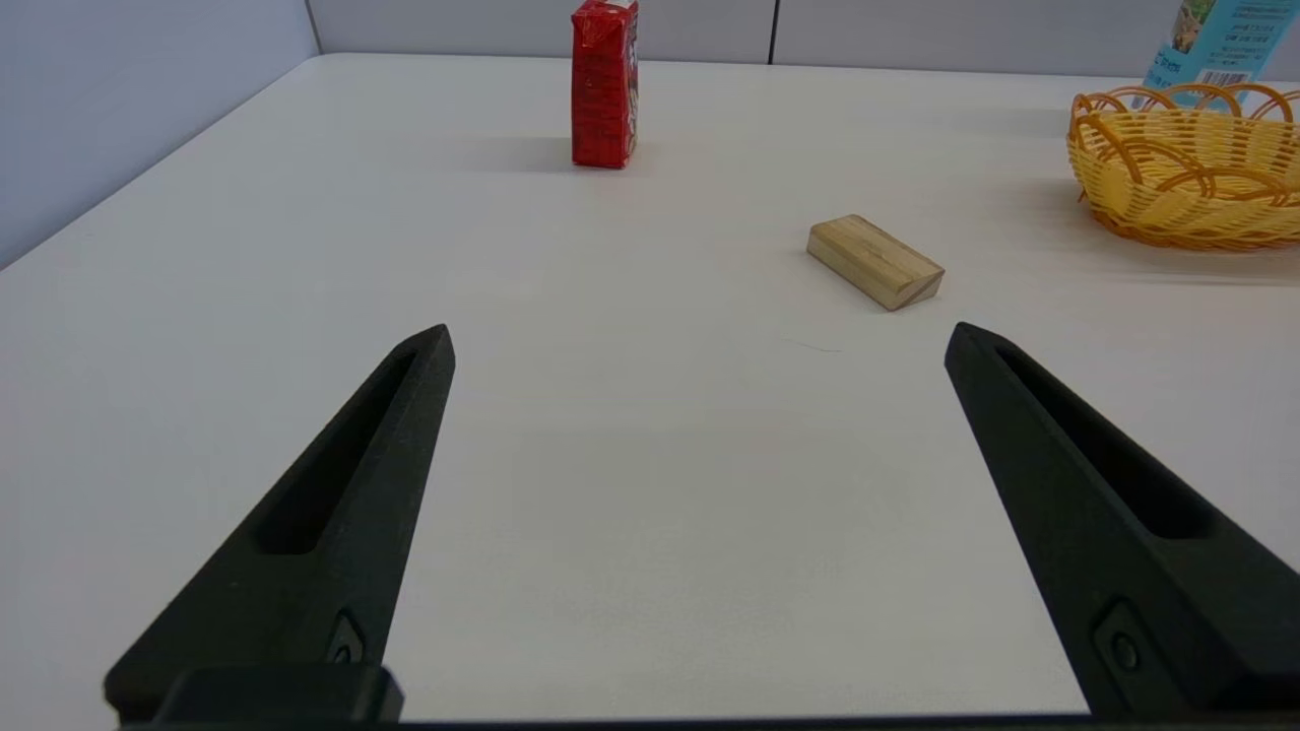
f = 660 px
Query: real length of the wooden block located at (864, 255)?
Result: It's about 66 millimeters long.
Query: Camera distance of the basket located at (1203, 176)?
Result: It's 332 millimeters away.
